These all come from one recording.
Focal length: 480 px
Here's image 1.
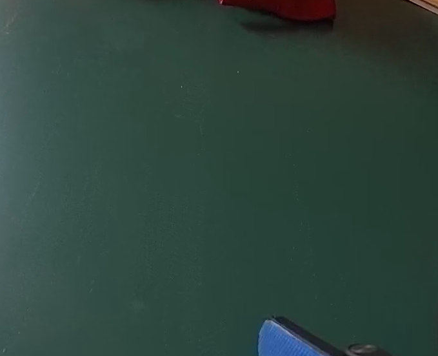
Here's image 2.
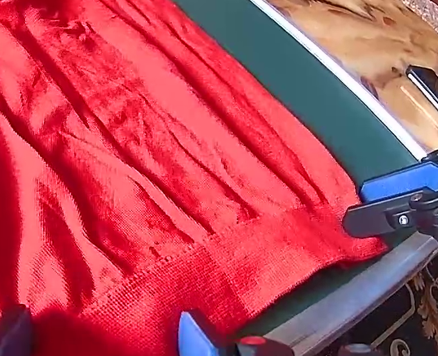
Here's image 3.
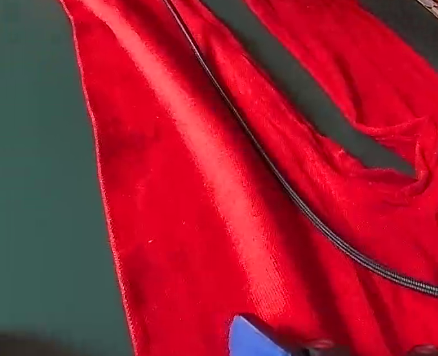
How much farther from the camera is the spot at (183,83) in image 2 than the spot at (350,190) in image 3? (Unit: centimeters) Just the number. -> 5.6
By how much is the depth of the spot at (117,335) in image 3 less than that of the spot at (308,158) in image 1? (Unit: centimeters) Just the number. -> 8.8
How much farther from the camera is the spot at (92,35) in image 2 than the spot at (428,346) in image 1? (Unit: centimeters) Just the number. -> 10.8
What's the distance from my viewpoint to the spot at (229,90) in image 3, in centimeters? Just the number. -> 25.9
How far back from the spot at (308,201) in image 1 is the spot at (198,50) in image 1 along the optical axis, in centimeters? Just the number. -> 6.9
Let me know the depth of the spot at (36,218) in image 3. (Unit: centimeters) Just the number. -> 17.5
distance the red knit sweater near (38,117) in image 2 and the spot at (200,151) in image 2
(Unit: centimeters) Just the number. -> 8.1
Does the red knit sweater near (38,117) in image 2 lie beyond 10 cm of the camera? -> yes
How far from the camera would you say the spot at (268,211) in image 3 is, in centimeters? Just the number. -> 19.7
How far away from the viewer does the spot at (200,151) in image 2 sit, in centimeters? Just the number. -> 24.2
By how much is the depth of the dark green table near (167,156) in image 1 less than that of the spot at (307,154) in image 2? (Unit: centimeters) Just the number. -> 5.3
